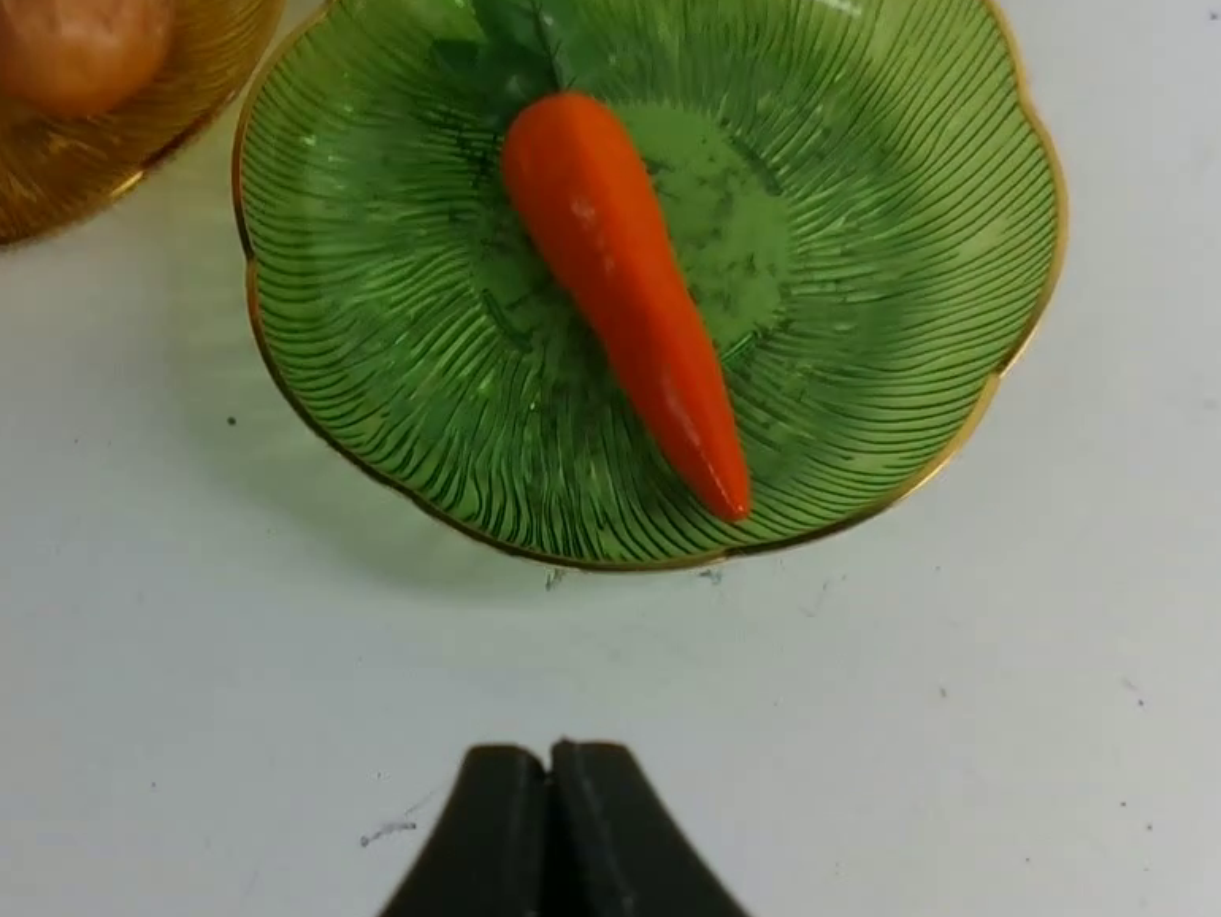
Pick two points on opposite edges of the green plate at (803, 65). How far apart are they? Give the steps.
Real size ≈ 23.6 cm
Opposite edges: (238, 225), (1063, 225)
Apparent size = 1063 - 238 = 825 px
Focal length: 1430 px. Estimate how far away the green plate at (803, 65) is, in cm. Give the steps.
Depth = focal length * real size / apparent size = 1430 * 23.6 / 825 = 40.9 cm
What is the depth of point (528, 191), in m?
0.412
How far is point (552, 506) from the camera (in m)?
0.404
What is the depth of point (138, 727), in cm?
40.8
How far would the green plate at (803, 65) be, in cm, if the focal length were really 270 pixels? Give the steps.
Depth = focal length * real size / apparent size = 270 * 23.6 / 825 = 7.7 cm
